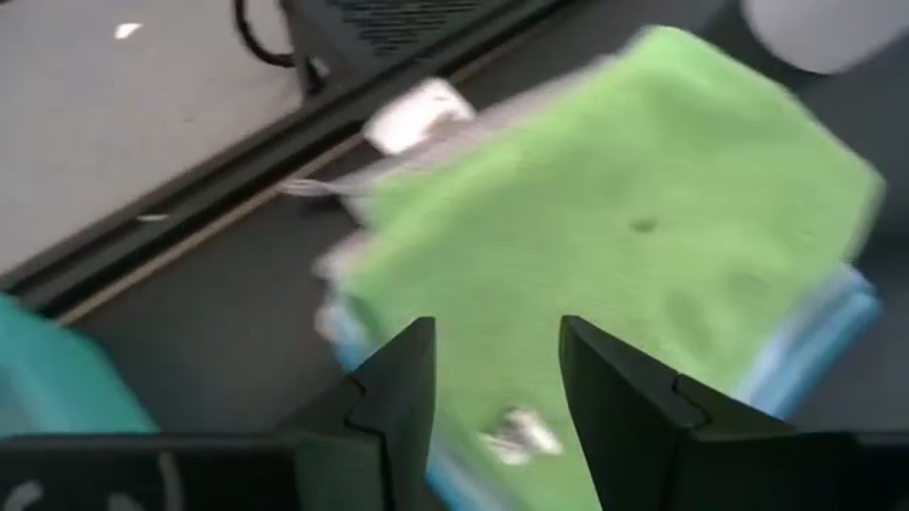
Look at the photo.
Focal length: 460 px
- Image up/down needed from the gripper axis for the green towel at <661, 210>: Up.
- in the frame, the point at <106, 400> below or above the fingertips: Below.
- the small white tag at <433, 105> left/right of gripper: Left.
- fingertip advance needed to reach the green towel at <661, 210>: 79 millimetres.
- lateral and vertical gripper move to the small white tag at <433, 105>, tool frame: Left 24 millimetres, then up 49 millimetres.
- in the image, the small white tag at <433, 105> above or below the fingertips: Above.
